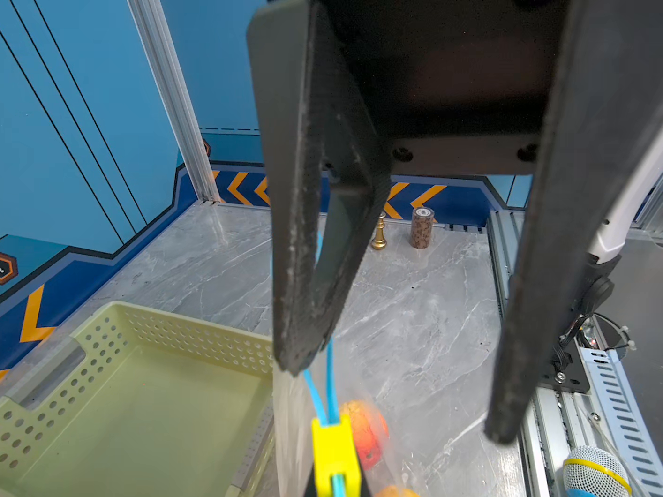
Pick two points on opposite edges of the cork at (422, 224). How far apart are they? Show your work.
Actual size ~ 7.6 cm
Endpoints: (420, 248), (424, 207)
Apparent size = sqrt((424 - 420)**2 + (248 - 207)**2) = 41 px
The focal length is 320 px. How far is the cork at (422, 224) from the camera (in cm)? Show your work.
Depth = focal length * actual size / apparent size = 320 * 7.6 / 41 = 59.3 cm
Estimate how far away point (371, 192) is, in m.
0.12
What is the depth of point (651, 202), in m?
0.61
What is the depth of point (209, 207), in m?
0.80
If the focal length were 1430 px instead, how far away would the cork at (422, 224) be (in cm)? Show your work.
Depth = focal length * actual size / apparent size = 1430 * 7.6 / 41 = 265.1 cm
